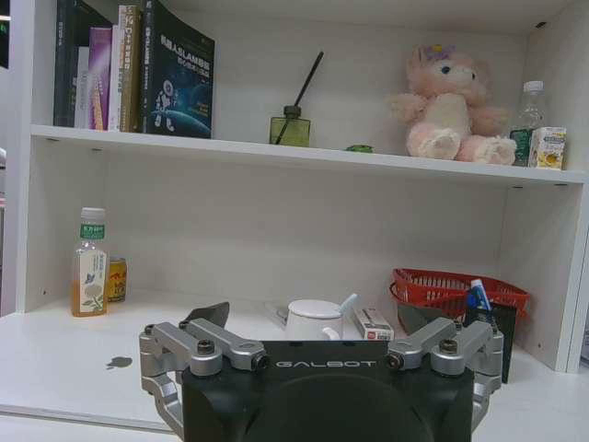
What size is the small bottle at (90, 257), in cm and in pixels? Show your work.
Actual size ≈ 19.8 cm
Edges: (87, 316), (93, 208)
Size in pixels = sqrt((93 - 87)^2 + (316 - 208)^2) = 108 px
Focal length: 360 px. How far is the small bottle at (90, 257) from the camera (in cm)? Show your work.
Distance from the camera = focal length * actual size / size in pixels = 360 * 19.8 / 108 = 66.0 cm
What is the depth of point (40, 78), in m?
0.636
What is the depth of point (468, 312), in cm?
58.3
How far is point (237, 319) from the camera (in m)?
0.736
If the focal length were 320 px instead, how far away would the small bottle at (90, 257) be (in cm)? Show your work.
Distance from the camera = focal length * actual size / size in pixels = 320 * 19.8 / 108 = 58.7 cm
